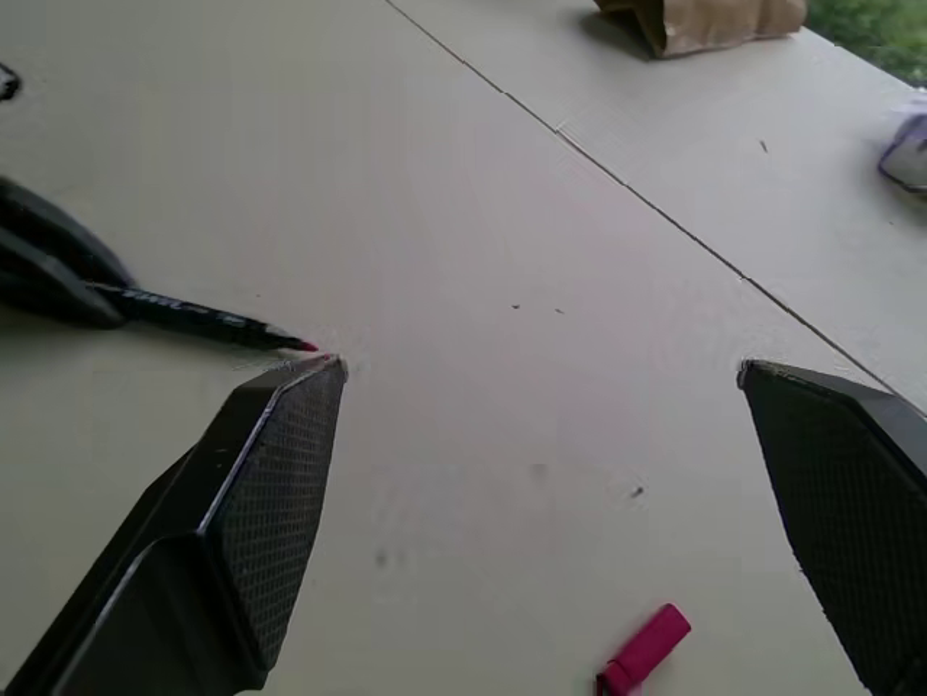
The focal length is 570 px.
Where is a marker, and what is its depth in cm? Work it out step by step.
Location: (139, 305)
Endpoints: (102, 295), (313, 352)
Apparent size = sqrt((313 - 102)**2 + (352 - 295)**2) = 219 px
Real size ~ 8.2 cm
Depth = focal length * real size / apparent size = 570 * 8.2 / 219 = 21.3 cm
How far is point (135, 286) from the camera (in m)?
0.22
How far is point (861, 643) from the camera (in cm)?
6.9
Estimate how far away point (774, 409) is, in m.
0.09
